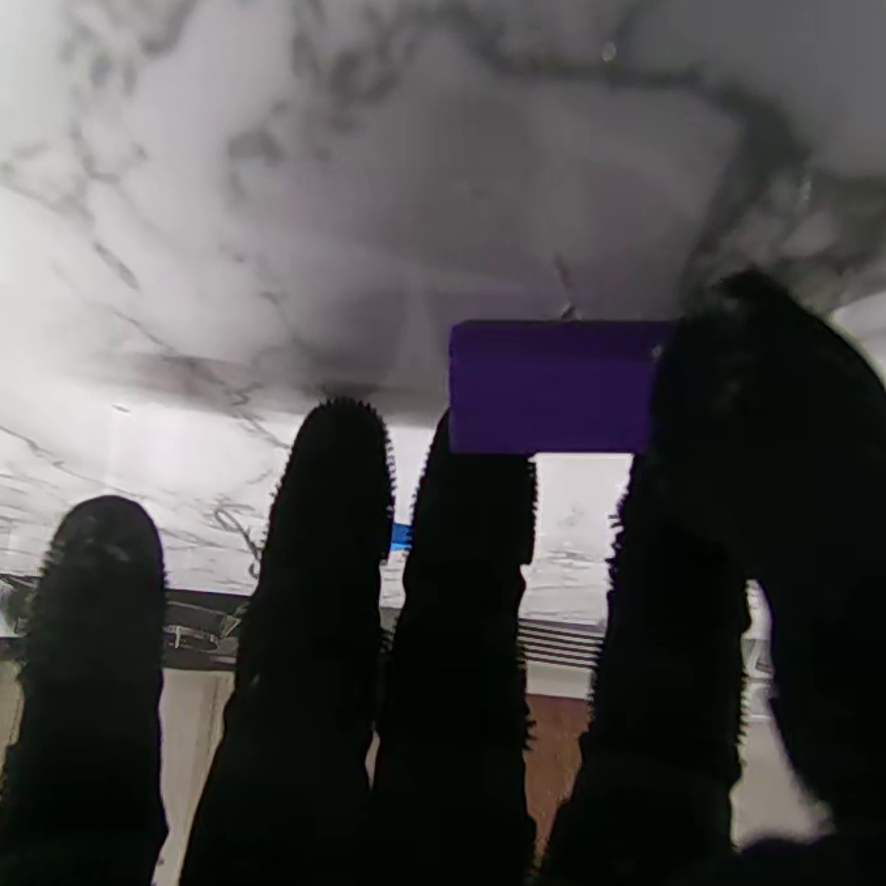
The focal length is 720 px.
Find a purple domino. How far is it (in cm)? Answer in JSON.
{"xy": [548, 386], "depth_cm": 9.3}
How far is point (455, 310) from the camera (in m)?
0.10
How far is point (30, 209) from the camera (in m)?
0.08
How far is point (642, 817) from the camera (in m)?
0.10
